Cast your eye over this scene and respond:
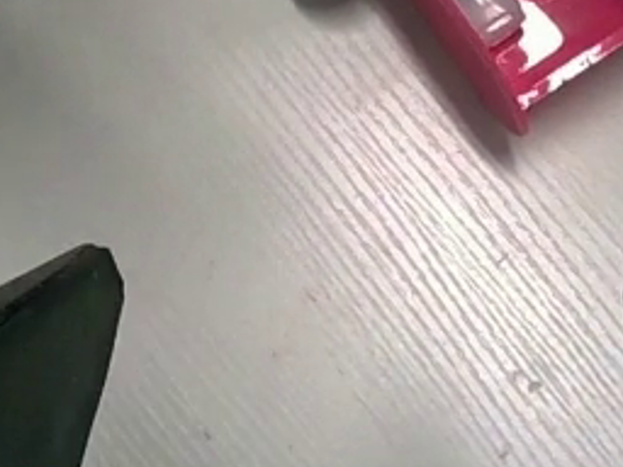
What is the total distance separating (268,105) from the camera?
322mm

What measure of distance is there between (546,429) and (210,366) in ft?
0.347

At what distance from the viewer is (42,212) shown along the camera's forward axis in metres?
0.321

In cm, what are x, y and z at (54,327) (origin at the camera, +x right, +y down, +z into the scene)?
(-3.3, 1.2, 13.0)

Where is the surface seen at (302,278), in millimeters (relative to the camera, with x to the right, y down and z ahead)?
(-2, 14, 309)

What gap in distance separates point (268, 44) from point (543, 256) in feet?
0.384

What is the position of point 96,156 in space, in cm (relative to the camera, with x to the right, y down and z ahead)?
(-7.0, -2.6, 32.3)

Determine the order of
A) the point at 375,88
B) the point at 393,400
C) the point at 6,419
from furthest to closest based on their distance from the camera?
the point at 375,88
the point at 393,400
the point at 6,419

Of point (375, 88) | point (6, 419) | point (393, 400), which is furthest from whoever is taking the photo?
point (375, 88)

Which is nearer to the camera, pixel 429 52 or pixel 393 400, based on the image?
pixel 393 400

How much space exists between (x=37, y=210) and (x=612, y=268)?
0.187 metres

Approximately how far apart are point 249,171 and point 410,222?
0.055m

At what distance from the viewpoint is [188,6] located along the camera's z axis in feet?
1.087

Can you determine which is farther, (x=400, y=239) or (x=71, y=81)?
(x=71, y=81)

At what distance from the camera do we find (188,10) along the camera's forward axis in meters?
0.331

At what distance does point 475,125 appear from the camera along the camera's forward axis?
31.4 cm

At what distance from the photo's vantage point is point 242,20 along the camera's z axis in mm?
329

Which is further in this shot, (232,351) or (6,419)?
(232,351)

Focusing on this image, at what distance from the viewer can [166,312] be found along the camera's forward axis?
310 millimetres

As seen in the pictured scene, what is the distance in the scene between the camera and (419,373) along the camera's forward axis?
0.299 meters

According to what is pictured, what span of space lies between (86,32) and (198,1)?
0.040m

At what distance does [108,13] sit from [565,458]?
0.694 feet

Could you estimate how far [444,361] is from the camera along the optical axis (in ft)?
0.982
